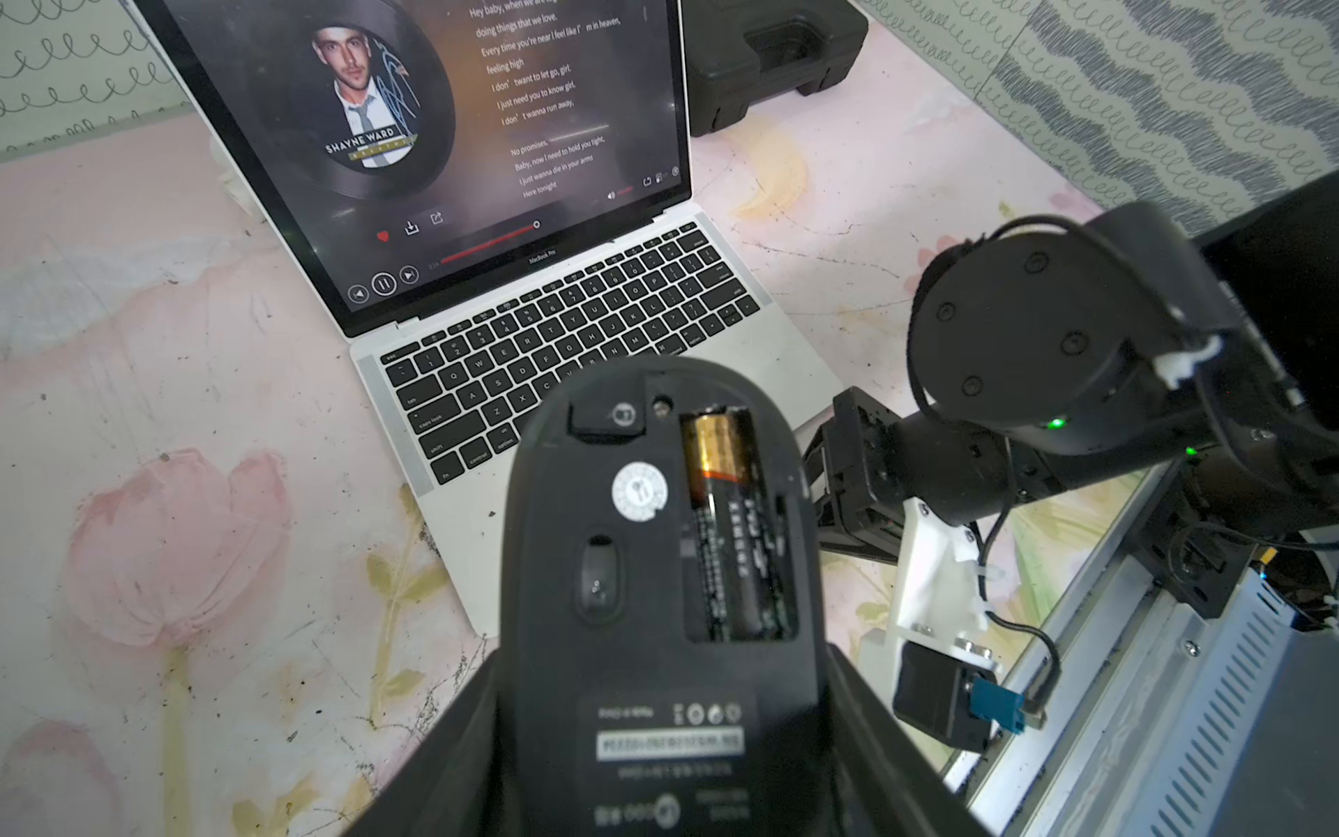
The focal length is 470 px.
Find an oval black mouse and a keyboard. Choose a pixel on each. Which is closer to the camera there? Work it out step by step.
Oval black mouse: pixel (653, 543), depth ≈ 8.2 cm
Keyboard: pixel (579, 327), depth ≈ 36.1 cm
Compare the depths: 8.2 < 36.1
Closer to the camera: oval black mouse
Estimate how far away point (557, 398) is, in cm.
9.1
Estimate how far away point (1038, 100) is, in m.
0.599
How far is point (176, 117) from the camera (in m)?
0.394
